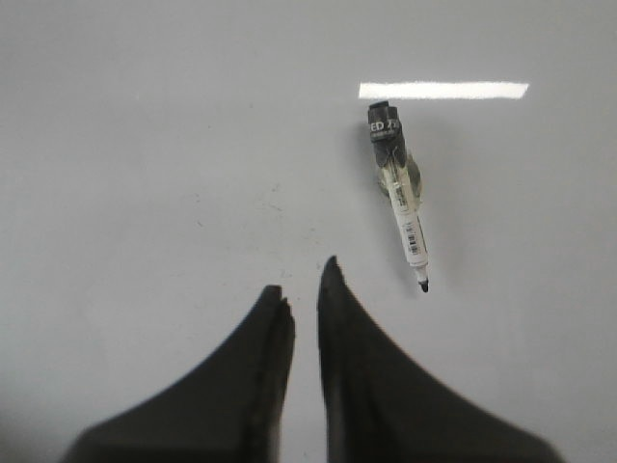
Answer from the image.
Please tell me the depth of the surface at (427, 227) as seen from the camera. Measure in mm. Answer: Roughly 342 mm
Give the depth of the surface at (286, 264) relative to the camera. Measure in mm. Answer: Roughly 351 mm
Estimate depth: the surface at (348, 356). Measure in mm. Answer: Roughly 87 mm
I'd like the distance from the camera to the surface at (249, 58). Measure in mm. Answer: Roughly 321 mm
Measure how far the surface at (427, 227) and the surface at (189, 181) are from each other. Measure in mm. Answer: Roughly 175 mm
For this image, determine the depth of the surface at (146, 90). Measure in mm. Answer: Roughly 328 mm
